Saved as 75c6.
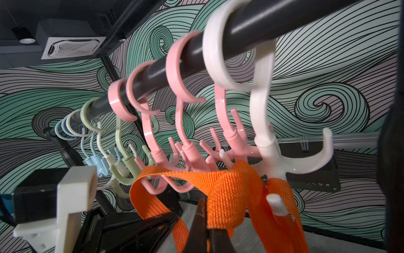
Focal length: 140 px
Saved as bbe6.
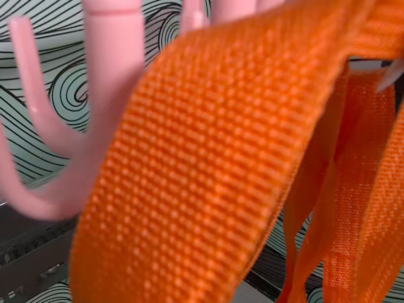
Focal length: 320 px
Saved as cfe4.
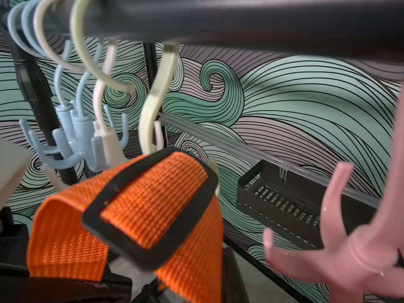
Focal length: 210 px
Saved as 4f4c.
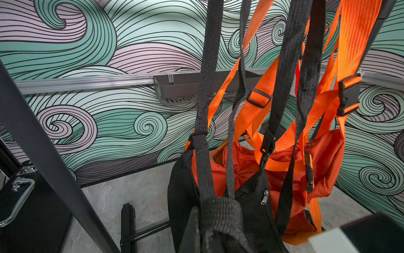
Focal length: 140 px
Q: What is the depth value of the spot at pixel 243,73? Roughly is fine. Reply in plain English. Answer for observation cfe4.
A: The depth is 527 mm.
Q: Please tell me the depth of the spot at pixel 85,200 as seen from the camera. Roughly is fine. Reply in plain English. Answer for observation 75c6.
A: Estimated at 124 mm.
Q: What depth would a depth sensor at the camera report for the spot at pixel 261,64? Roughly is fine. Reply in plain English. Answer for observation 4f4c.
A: It's about 744 mm away.
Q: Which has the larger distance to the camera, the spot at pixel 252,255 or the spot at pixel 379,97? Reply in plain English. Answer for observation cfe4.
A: My answer is the spot at pixel 252,255.
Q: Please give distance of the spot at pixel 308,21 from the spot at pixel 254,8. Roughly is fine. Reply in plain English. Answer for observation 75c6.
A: Roughly 24 mm.
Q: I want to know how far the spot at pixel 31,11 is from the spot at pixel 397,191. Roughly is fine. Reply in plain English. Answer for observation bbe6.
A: About 457 mm.
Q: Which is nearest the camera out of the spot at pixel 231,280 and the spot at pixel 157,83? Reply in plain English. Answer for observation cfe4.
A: The spot at pixel 231,280 is closer.
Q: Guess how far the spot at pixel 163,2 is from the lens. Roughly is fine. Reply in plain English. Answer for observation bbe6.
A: I'd estimate 560 mm.
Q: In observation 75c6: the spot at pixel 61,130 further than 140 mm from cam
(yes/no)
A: Yes
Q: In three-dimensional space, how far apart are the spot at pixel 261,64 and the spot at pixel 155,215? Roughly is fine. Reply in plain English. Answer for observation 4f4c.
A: Estimated: 784 mm.
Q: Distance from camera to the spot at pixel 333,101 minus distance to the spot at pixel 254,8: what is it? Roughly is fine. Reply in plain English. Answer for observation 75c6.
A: That's about 333 mm.
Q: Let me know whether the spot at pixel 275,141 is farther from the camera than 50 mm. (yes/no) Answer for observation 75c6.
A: Yes
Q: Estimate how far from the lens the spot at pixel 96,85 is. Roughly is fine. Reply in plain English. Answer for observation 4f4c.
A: I'd say 472 mm.
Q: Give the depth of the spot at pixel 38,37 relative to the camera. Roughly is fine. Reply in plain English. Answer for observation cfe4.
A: I'd estimate 121 mm.
